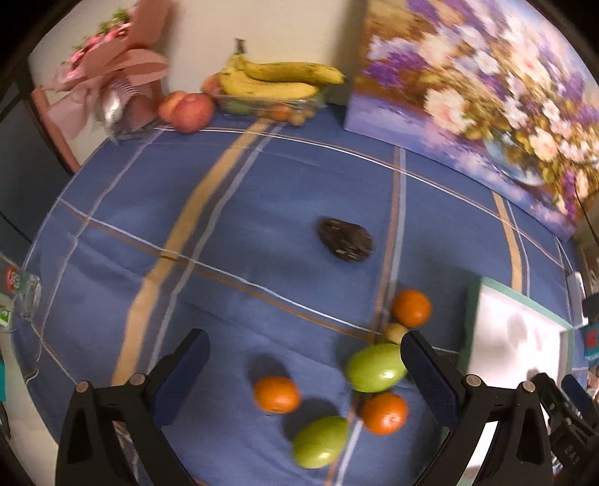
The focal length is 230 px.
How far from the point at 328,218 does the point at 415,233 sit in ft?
0.34

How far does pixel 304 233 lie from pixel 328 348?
11.6 centimetres

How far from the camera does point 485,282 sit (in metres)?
0.19

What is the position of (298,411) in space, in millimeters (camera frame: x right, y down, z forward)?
(-4, 125, 164)

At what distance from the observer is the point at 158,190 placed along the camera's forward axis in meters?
0.26

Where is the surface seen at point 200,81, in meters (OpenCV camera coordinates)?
(-0.224, -0.396, 0.345)

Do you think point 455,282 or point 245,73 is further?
point 245,73

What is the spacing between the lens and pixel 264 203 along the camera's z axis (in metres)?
0.25

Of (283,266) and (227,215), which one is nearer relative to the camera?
(283,266)

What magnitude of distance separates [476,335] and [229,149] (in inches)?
15.65

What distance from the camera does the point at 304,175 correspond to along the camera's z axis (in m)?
0.27

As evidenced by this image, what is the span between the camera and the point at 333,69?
252 mm

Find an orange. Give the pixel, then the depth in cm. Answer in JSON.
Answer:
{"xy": [277, 394], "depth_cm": 14.6}

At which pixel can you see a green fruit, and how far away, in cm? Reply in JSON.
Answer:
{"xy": [376, 368], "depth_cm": 15.2}

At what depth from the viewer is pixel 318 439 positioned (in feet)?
0.43

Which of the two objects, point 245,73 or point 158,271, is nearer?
point 158,271

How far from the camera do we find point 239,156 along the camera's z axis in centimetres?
28.2

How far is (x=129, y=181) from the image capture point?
26.7 cm

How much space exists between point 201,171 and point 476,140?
42.0 centimetres
